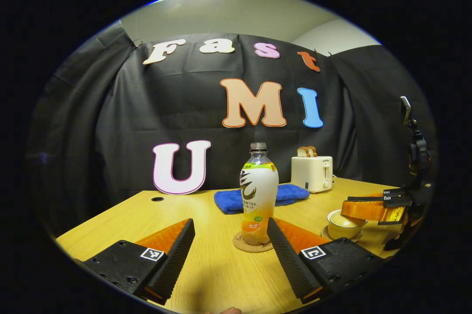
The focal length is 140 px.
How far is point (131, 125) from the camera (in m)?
0.631
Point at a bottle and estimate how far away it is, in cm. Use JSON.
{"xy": [258, 196], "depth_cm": 20.3}
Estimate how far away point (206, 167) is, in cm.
73.1
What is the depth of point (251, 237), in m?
0.214
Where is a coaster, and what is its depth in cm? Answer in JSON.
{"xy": [249, 248], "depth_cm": 21.1}
